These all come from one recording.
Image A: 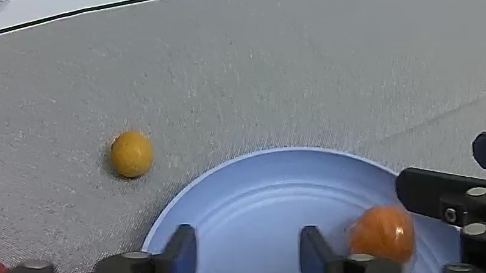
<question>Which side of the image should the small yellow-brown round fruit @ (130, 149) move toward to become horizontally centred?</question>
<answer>right</answer>
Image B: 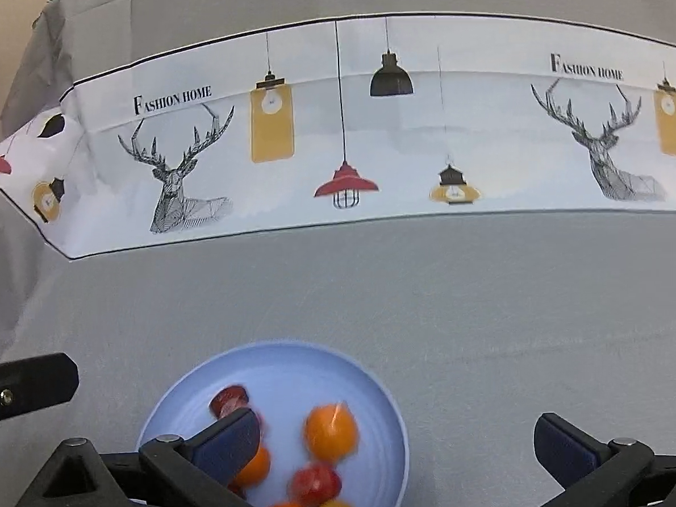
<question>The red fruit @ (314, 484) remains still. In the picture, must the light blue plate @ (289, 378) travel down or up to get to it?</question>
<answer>down</answer>
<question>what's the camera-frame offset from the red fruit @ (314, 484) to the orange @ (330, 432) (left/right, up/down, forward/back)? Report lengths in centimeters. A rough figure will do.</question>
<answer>right 1 centimeter, up 3 centimeters and forward 2 centimeters</answer>
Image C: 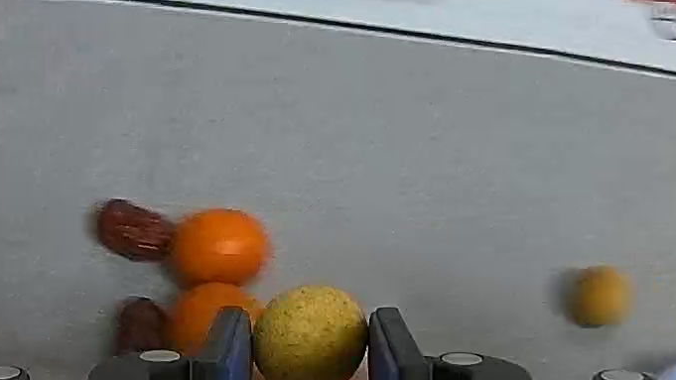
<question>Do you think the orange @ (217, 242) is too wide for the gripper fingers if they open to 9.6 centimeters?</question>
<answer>nope</answer>
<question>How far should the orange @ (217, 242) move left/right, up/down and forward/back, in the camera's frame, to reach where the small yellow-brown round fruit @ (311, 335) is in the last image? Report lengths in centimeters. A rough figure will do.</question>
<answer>right 4 centimeters, down 0 centimeters and back 14 centimeters</answer>
